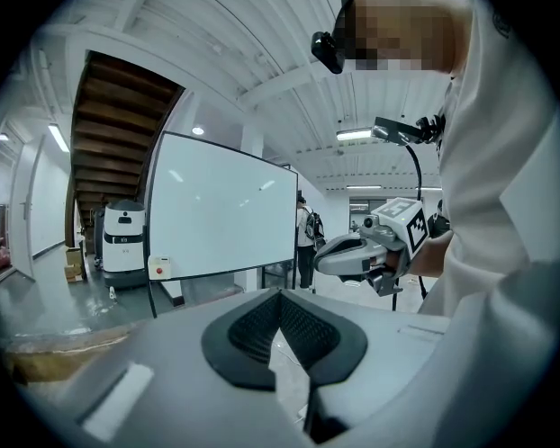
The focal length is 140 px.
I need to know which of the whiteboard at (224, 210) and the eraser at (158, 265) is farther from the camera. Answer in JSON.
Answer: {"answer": "whiteboard"}
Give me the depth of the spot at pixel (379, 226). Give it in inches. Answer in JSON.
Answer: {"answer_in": 7.9}
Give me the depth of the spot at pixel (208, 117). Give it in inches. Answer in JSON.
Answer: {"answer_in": 63.3}
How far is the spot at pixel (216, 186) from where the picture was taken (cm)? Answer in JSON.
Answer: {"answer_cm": 83.4}
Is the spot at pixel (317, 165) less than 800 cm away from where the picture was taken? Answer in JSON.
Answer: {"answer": true}
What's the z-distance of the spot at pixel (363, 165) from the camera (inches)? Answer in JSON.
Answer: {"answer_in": 132.3}
